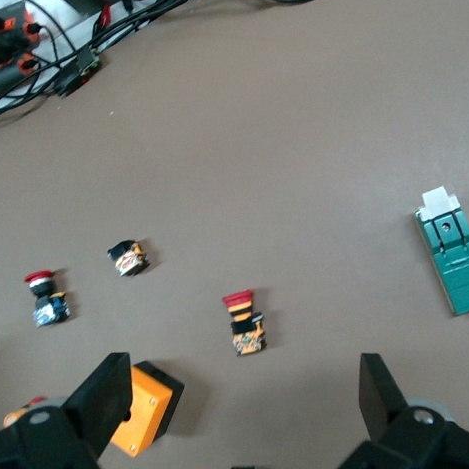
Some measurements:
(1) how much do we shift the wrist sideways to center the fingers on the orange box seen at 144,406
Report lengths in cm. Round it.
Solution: left 15 centimetres
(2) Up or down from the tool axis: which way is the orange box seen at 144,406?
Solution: down
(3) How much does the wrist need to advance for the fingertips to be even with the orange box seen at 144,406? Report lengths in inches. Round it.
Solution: 11 inches
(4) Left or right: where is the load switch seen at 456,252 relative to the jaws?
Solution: right
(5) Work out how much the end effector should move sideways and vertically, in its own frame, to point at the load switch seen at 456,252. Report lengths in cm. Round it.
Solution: right 20 centimetres, up 2 centimetres
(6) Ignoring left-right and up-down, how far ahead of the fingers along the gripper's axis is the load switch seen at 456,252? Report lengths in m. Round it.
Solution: 0.24 metres
